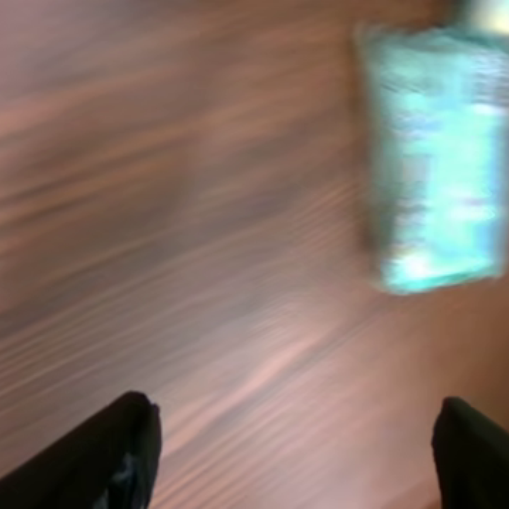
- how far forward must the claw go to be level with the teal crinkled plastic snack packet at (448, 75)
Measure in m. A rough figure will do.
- 0.14 m
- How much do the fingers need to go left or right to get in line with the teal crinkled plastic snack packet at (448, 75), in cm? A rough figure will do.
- Right: 7 cm
